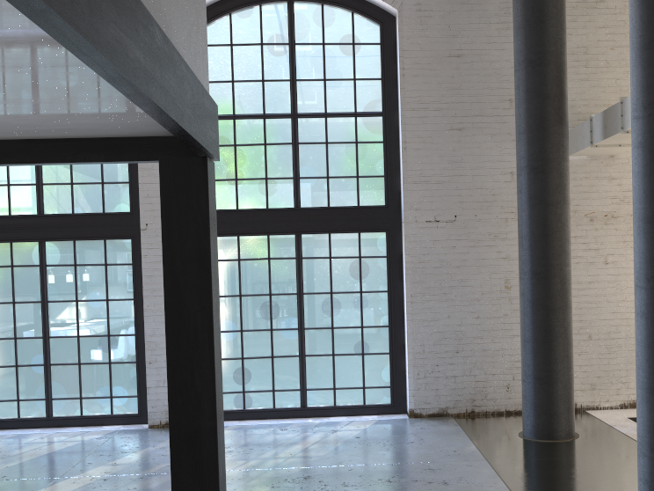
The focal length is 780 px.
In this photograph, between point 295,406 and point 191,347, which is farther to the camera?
point 295,406

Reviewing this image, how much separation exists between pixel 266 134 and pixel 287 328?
2329mm

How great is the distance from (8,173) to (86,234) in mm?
1154

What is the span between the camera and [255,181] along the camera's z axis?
9.41m

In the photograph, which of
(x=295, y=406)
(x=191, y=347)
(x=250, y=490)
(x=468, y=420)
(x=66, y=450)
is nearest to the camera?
(x=191, y=347)

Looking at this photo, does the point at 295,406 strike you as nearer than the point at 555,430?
No

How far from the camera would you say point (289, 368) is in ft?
30.7

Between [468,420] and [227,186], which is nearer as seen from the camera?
[468,420]

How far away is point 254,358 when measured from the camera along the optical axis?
30.7ft

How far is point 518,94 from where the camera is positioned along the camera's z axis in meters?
7.84

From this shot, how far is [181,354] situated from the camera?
258 cm

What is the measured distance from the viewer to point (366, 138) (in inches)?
370

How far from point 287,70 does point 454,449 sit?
4828 millimetres

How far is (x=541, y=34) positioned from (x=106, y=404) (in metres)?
6.39

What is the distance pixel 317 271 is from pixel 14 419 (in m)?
3.97

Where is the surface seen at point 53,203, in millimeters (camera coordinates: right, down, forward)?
(-3218, -484, 9423)

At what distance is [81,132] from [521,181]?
231 inches

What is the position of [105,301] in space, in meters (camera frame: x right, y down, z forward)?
(-2.62, 0.67, 9.39)

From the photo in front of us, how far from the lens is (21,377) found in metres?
9.38

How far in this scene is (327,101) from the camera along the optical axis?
9424mm

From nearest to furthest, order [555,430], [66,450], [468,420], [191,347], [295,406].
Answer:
[191,347], [555,430], [66,450], [468,420], [295,406]

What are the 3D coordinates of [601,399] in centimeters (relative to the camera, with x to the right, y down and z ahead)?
(325, 182, 899)

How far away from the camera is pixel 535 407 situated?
7.65 meters
